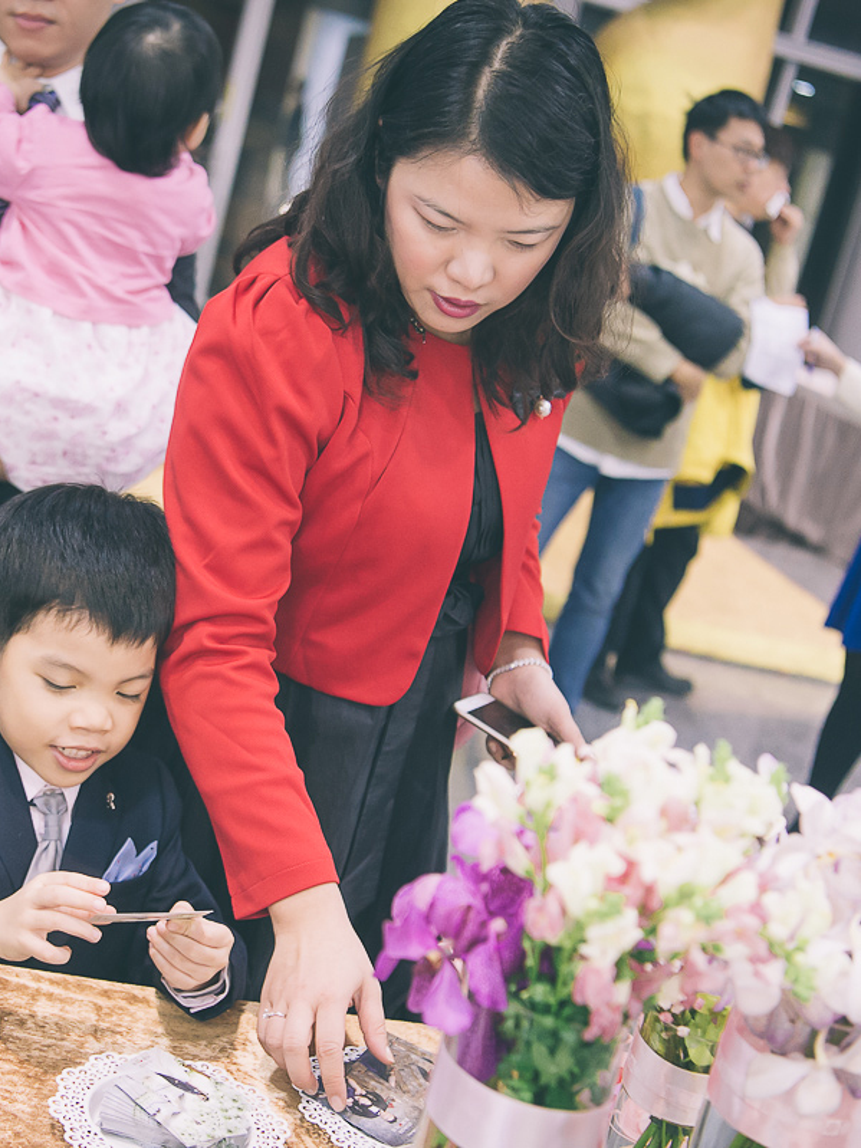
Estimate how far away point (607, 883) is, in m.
0.80
